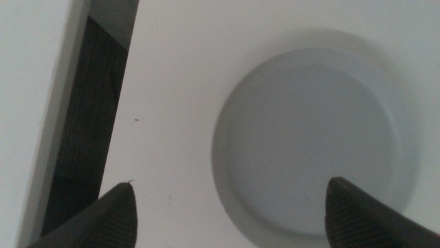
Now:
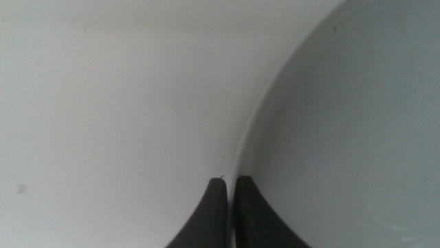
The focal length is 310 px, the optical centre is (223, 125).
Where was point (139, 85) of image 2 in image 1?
[194, 88]
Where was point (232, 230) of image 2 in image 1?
on the gripper
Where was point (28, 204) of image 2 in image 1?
[130, 134]
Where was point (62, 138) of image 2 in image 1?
[154, 106]
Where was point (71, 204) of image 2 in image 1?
[150, 138]
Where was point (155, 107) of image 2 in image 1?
[198, 99]
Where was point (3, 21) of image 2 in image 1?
[145, 52]
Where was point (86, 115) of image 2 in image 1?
[168, 97]
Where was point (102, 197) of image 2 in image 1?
[165, 138]
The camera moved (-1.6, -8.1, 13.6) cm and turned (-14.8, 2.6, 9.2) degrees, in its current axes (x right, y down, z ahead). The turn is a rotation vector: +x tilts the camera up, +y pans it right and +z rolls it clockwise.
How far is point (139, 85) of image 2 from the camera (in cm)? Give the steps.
In image 1: (194, 88)
Lens distortion: small
Corrected for the turn = (194, 88) rotated by (14.8, -2.6, -9.2) degrees = (165, 9)
Shift in y = 9 − 85 = -76 px
Pixels from centre = 9 − 125 = -116 px
Depth = (focal length × move down − pixels from centre × move ahead) ÷ shift = (310 × (-8.1) − (-116) × 13.6) ÷ (-76) = (-2511 − (-1577.6)) ÷ (-76) = -933.4 ÷ (-76) = 12.3 cm
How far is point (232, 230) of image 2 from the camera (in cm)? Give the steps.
In image 1: it moves with the camera, so can't triangulate
Depth by eye ≈ 11.3 cm
